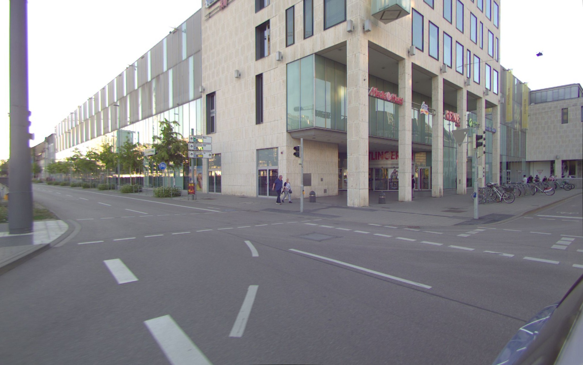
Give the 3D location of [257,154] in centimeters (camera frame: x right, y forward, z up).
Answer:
(-232, 2317, 185)

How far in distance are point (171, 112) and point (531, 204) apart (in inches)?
1311

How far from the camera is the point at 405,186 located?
20065 millimetres

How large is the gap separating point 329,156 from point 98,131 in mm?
51928

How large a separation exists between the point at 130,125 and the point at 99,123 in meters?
18.0

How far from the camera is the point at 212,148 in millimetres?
27729

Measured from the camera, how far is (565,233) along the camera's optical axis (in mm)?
8586

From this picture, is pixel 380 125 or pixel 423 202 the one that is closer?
pixel 423 202

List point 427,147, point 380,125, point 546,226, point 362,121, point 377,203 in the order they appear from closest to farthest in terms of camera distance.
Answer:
point 546,226 < point 362,121 < point 377,203 < point 380,125 < point 427,147

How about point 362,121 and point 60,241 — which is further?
point 362,121

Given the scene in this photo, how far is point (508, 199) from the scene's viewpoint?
61.6 feet

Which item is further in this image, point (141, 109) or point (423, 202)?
point (141, 109)

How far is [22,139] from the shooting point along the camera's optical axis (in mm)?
7775

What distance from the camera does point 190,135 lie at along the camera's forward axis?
73.4 feet

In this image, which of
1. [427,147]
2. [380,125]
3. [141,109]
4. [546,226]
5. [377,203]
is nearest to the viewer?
[546,226]

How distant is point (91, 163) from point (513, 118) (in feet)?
217

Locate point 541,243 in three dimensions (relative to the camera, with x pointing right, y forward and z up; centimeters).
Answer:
(613, 726, -150)

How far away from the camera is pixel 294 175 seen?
2126 cm

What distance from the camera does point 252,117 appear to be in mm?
23414

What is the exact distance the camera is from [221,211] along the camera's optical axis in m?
14.6

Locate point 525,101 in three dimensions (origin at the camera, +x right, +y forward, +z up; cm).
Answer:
(4148, 5251, 1294)

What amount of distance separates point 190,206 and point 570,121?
210ft

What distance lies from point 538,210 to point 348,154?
962cm
